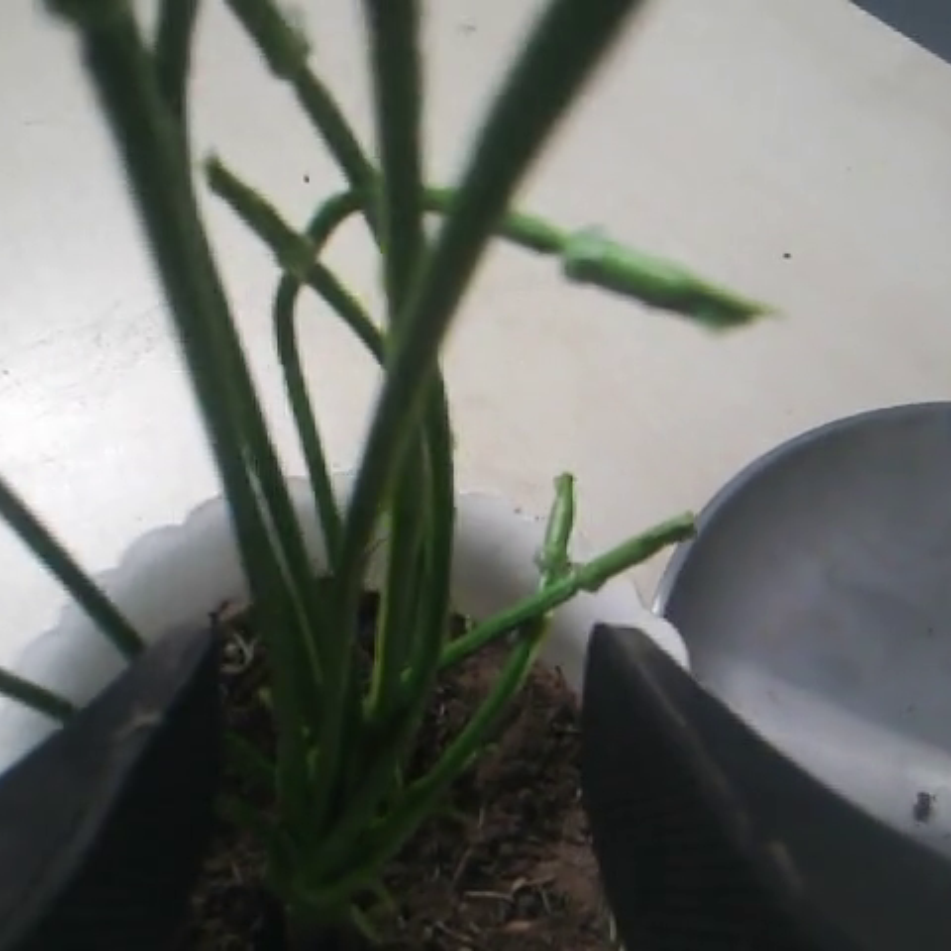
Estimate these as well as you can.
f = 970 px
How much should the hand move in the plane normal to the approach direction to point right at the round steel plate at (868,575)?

right: 134 millimeters, then down: 65 millimeters

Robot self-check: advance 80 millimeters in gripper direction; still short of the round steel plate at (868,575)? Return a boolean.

true

